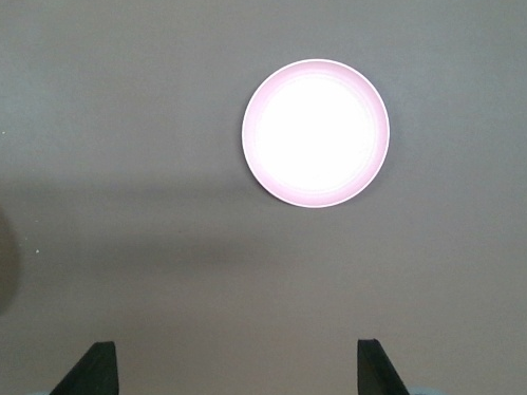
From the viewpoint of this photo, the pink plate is 56.4 cm away.
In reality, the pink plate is 20.1 cm wide.
